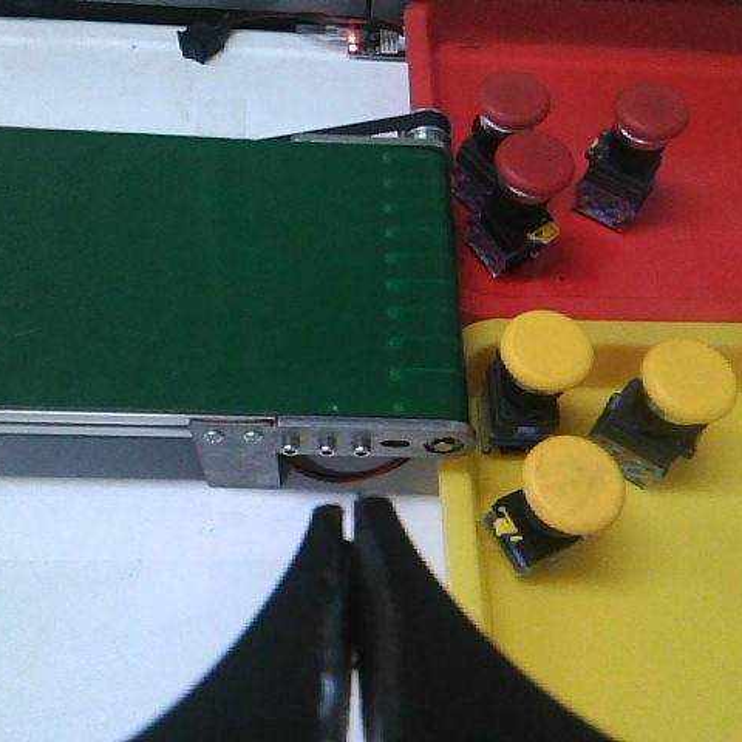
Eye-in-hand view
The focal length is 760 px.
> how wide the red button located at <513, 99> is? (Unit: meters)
For the red button located at <513, 99>, the width is 0.034 m.
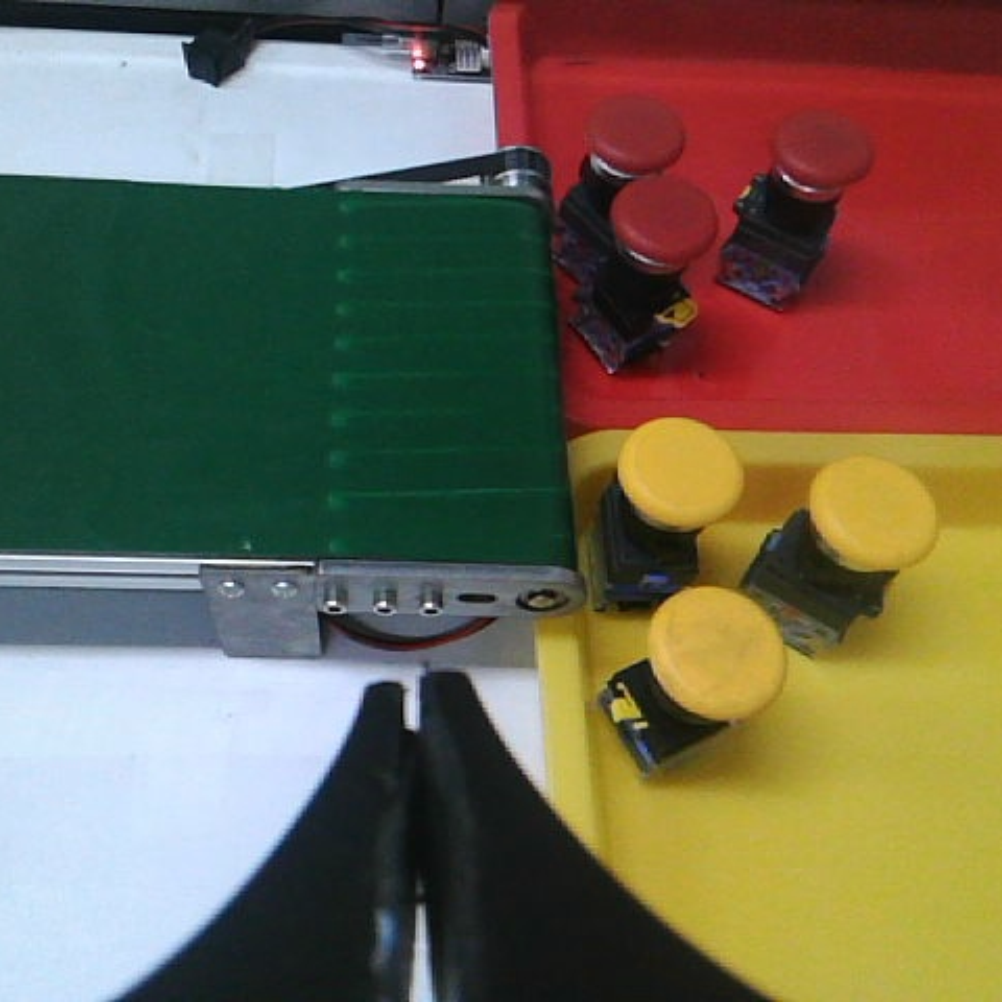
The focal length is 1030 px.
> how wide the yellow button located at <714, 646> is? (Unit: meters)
For the yellow button located at <714, 646>, the width is 0.037 m.
